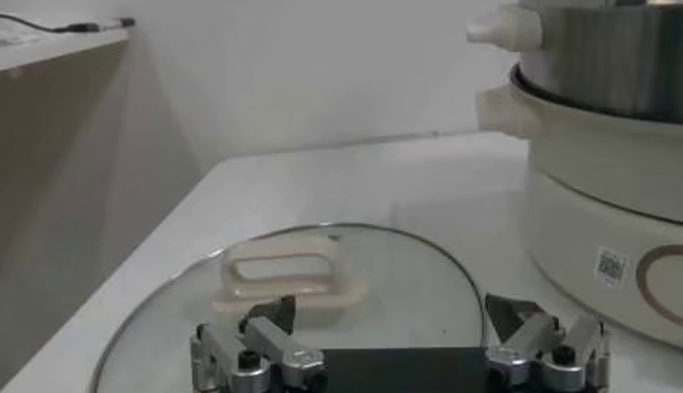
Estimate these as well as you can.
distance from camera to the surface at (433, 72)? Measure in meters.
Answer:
0.655 meters
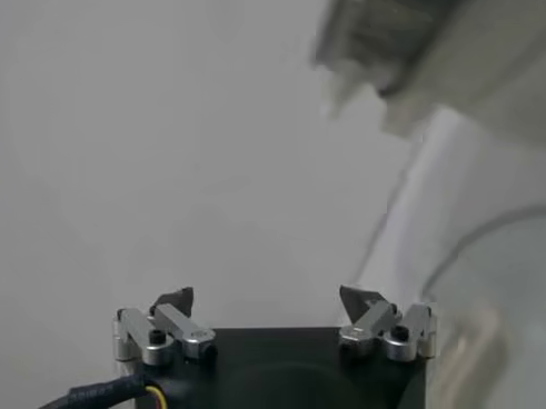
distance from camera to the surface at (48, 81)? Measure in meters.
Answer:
0.652 meters
